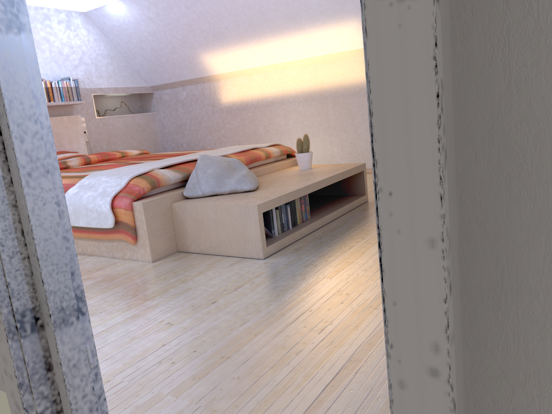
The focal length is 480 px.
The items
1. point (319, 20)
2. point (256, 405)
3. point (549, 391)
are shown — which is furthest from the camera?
point (319, 20)

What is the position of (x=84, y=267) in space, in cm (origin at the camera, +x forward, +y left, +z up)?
(285, 114, -36)

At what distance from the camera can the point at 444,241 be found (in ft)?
1.59

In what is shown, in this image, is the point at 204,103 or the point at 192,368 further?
the point at 204,103

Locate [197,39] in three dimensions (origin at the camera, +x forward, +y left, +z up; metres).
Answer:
(5.57, 0.92, 1.95)

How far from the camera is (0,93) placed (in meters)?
1.01

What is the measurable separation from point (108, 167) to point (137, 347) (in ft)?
7.47

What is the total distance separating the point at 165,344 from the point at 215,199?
1262mm

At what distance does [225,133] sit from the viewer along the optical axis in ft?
20.4

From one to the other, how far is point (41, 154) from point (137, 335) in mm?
963

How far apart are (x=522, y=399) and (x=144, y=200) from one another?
242cm

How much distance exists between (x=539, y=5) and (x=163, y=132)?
659cm

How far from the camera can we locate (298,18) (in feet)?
15.9

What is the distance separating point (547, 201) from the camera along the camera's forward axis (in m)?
0.58

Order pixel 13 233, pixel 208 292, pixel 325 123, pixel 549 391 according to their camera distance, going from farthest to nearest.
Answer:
pixel 325 123
pixel 208 292
pixel 13 233
pixel 549 391

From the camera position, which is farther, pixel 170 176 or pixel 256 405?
pixel 170 176

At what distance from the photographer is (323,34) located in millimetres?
4916

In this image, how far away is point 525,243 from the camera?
0.60 m

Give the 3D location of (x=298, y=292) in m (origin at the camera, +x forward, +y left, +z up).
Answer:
(2.07, -0.10, -0.37)

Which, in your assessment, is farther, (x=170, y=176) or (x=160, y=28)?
(x=160, y=28)

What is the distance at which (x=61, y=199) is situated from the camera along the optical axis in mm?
1141

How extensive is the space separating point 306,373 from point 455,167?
99 centimetres

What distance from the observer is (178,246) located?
2.94 m
